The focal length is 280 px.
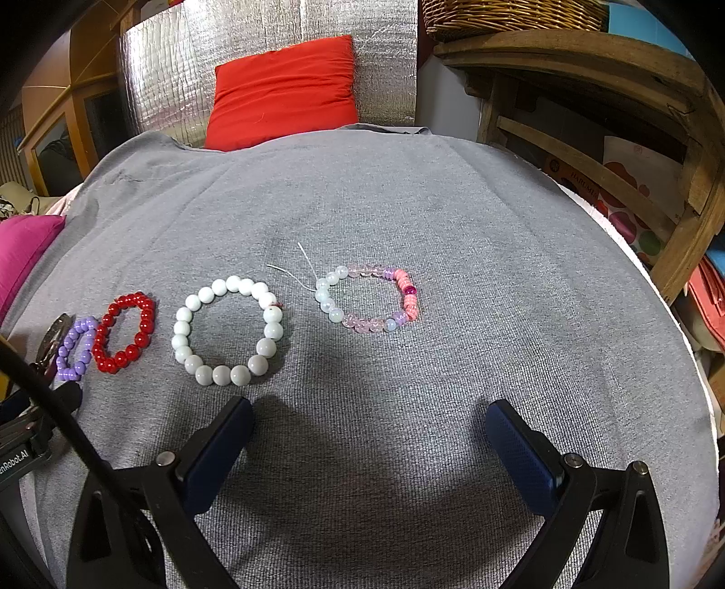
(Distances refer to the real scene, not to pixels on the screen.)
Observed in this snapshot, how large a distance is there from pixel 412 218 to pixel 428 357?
0.122m

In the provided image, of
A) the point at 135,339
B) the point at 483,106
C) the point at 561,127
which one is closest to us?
the point at 135,339

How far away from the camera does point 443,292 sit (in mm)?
153

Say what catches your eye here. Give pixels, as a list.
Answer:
- white bead bracelet (227, 374)
- pink pastel bead bracelet (408, 299)

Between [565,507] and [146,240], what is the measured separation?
1.121ft

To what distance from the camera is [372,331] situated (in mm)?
137

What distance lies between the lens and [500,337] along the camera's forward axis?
0.434 ft

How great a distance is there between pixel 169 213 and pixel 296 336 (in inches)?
10.18

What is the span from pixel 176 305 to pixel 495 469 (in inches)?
7.52

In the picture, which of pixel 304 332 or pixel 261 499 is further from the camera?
pixel 304 332

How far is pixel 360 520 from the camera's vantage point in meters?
0.081

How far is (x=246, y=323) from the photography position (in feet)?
0.450

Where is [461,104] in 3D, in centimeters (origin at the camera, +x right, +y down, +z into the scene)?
(31.3, -70.6, 67.9)

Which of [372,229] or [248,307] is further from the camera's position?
[372,229]

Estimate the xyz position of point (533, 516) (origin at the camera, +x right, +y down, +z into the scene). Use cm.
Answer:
(6.6, 7.8, 7.5)

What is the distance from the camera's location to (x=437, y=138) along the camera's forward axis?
0.360 m

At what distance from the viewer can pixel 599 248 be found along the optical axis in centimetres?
19.7

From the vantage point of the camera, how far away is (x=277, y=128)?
0.514 m
